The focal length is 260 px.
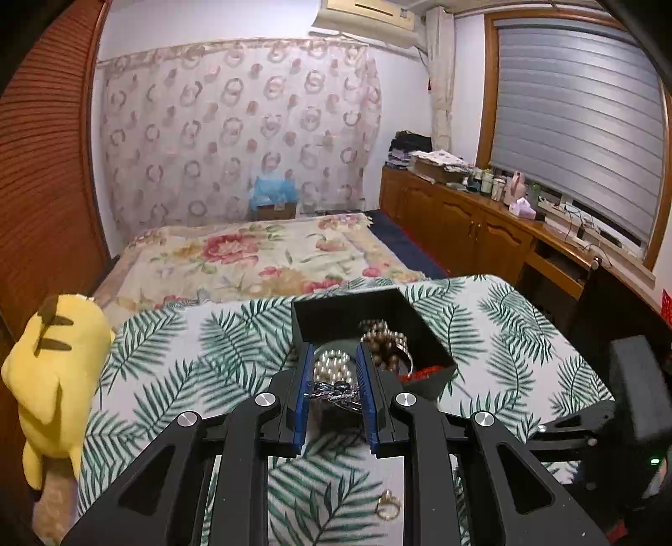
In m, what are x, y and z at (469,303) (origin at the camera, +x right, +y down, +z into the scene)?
(0.219, 0.029, 0.384)

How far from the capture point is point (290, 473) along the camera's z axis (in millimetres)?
170

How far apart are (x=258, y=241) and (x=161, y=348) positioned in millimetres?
957

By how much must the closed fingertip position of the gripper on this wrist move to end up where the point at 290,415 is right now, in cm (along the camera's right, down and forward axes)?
(-1.4, 0.7, -5.5)

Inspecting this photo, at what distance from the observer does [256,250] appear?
1.100 meters

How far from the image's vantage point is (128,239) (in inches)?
64.40

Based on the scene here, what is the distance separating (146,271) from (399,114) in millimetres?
2277

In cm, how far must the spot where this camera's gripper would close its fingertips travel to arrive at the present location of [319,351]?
14.6

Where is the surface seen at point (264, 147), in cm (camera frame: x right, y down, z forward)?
(-55.4, -108.1, 176.2)

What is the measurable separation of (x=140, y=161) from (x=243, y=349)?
2.041 meters

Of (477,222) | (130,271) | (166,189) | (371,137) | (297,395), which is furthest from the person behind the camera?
(371,137)

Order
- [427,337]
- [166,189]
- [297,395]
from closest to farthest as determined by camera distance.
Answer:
[297,395] < [427,337] < [166,189]

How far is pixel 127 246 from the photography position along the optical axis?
0.982 metres

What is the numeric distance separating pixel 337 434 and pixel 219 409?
115mm

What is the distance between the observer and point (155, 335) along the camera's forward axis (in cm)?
27.5

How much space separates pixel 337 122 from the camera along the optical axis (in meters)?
1.807

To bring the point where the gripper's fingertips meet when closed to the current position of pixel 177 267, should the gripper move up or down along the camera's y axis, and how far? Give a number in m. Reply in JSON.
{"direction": "up", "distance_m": 0.111}

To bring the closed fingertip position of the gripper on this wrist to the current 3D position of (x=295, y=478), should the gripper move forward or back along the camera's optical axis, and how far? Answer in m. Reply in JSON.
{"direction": "forward", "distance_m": 0.036}

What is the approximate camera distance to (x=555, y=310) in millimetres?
1193

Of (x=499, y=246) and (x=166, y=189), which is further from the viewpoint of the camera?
(x=166, y=189)

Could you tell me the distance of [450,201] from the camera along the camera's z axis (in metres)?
1.530

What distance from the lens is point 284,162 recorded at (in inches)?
74.20

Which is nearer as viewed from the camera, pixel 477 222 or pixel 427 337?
pixel 427 337

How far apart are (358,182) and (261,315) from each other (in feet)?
6.752

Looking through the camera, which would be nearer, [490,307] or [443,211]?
[490,307]

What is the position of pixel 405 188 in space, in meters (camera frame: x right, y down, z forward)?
(0.570, -0.788, 1.941)
